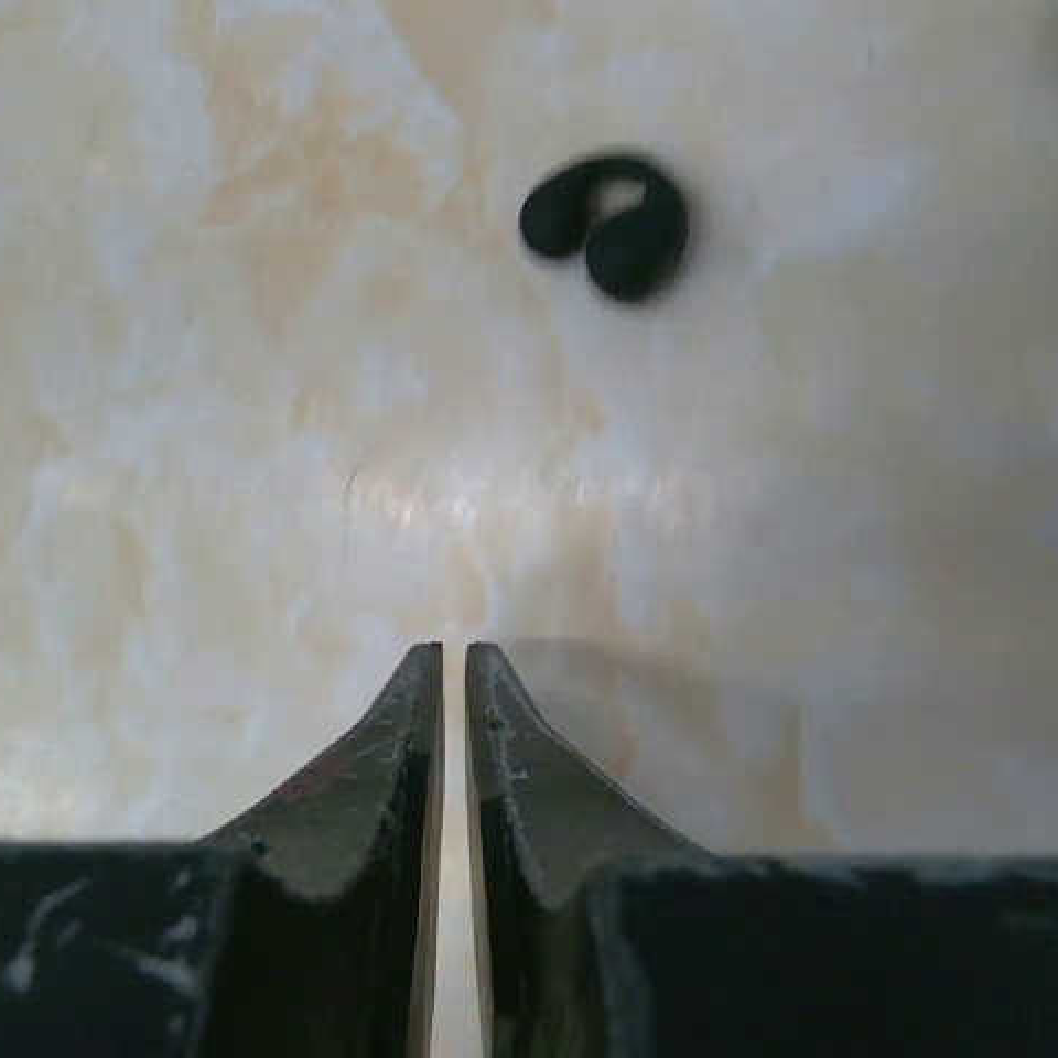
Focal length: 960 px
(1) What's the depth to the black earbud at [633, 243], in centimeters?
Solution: Estimated at 14.9 cm.
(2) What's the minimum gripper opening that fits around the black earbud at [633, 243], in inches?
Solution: 1.0 in, roughly.
